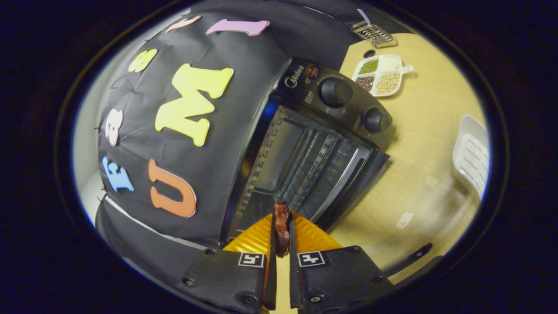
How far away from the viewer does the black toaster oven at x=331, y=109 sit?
approximately 0.132 metres
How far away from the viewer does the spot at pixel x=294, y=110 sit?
approximately 0.132 metres
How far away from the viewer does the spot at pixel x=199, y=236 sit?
approximately 0.555 metres
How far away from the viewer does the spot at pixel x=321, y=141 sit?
approximately 0.285 metres
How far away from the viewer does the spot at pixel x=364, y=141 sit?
approximately 0.168 metres
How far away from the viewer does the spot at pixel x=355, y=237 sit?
approximately 0.174 metres
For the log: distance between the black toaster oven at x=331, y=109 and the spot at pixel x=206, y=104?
approximately 0.513 metres
